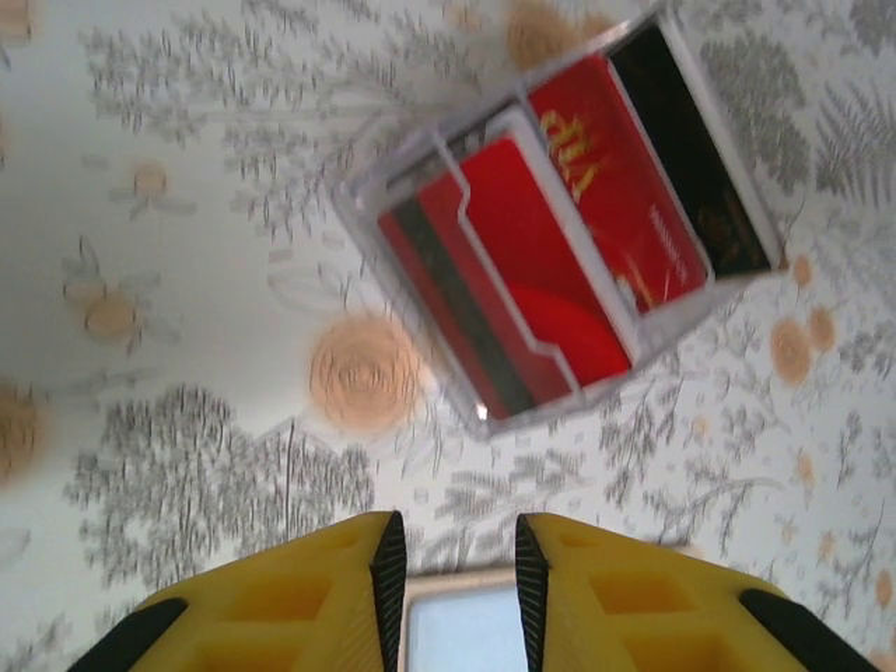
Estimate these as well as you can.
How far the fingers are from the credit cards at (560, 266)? 10.5 cm.
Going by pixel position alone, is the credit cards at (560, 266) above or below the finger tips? Above.
